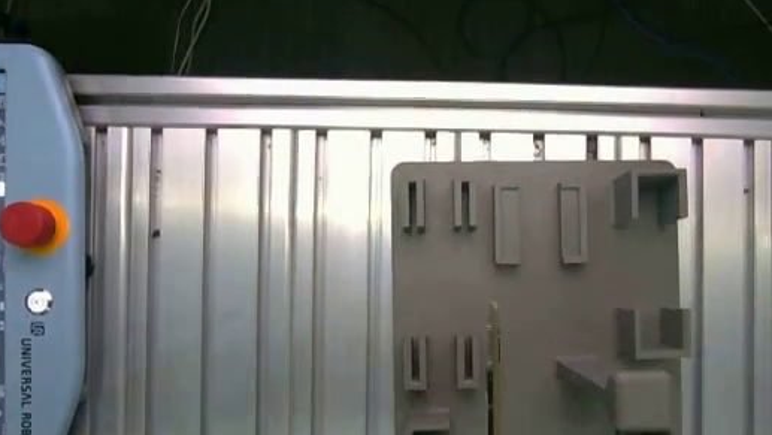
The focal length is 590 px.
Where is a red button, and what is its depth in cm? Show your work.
Pixel: (29, 226)
Edge pixels: (27, 202), (27, 247)
Size in the image = 247 − 202 = 45 px
True size ≈ 2.8 cm
Depth = focal length × true size ÷ size in the image = 590 × 2.8 ÷ 45 = 36.7 cm
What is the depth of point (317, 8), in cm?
126.3
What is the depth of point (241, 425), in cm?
42.6
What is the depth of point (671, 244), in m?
0.431
